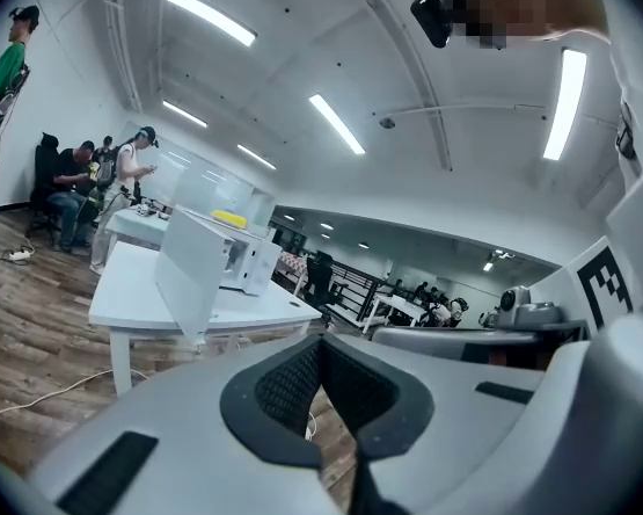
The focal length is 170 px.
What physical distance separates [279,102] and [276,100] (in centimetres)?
9.1

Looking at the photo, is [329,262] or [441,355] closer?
[441,355]

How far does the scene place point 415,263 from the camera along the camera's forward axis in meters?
5.162

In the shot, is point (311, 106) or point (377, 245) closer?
point (311, 106)

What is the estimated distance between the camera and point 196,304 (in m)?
0.306

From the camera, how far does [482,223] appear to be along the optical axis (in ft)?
7.268

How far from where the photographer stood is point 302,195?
5.026 metres

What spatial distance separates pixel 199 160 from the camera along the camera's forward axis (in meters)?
4.051

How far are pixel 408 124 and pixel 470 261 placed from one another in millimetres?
4286

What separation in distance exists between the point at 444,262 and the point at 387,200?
305.8 centimetres

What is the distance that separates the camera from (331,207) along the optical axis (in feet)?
13.957

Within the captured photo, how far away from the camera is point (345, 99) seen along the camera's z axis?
92.08 inches

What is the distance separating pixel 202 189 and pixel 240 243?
5.125 m

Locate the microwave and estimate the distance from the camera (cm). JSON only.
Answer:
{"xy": [240, 261], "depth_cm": 71.2}

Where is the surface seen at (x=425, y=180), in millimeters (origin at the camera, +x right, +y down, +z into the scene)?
(2009, -1468, 2898)

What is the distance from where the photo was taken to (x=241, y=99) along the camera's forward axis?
3042 mm

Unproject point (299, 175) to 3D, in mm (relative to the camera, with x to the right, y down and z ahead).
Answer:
(-709, -2637, 5277)

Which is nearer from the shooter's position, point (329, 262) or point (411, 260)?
point (329, 262)
